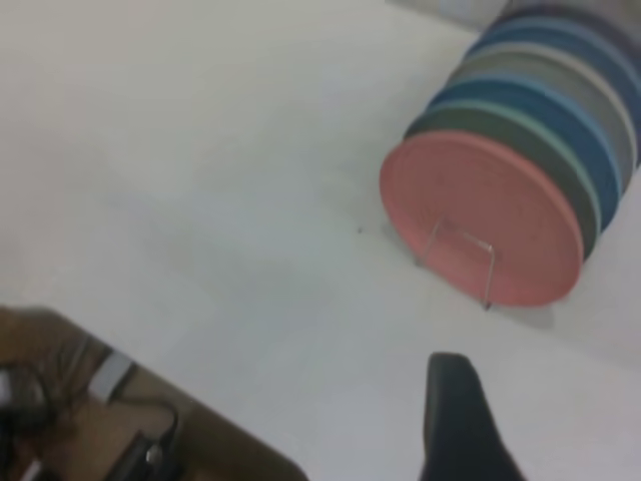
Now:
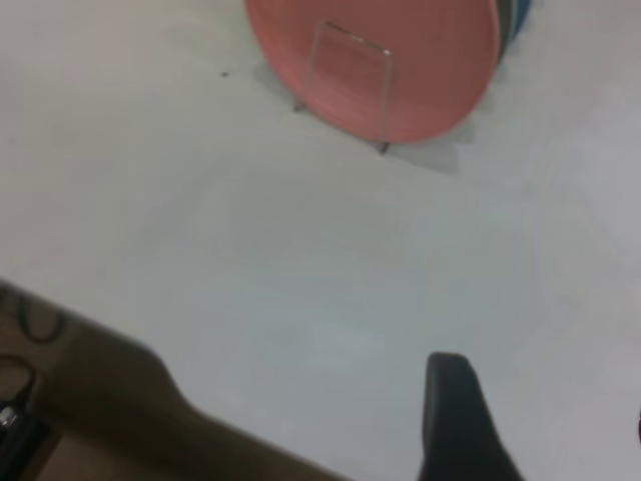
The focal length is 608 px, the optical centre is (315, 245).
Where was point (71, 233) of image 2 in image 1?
[240, 366]
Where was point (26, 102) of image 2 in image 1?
[209, 253]
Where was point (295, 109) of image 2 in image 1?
[416, 264]
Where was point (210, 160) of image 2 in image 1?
[345, 309]
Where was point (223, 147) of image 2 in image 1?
[356, 298]
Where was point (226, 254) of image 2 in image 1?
[355, 392]
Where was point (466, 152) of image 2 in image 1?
[562, 312]
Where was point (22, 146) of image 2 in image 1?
[206, 291]
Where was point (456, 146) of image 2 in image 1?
[553, 306]
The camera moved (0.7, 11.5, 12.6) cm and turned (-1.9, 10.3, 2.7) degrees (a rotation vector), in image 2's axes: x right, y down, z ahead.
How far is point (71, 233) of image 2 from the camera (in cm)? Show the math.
Same point in image 1: (240, 366)
Lens distortion: small
Without the rotation = (240, 366) rotated by (1.9, -10.3, -2.7) degrees = (132, 356)
Parallax in y = 356 - 233 = 123 px
Pixels from centre = 356 - 245 = 111 px
Depth = (focal length * move down - pixels from centre * move ahead) / parallax = (608 * 11.5 - 111 * 12.6) / 123 = (6992 - 1398.6) / 123 = 5593.4 / 123 = 45.5 cm
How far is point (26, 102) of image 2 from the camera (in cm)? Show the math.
Same point in image 1: (209, 253)
Lens distortion: small
Without the rotation = (209, 253) rotated by (1.9, -10.3, -2.7) degrees = (92, 241)
Parallax in y = 241 - 102 = 139 px
Pixels from centre = 241 - 245 = -4 px
Depth = (focal length * move down - pixels from centre * move ahead) / parallax = (608 * 11.5 - (-4) * 12.6) / 139 = (6992 - (-50.4)) / 139 = 7042.4 / 139 = 50.7 cm
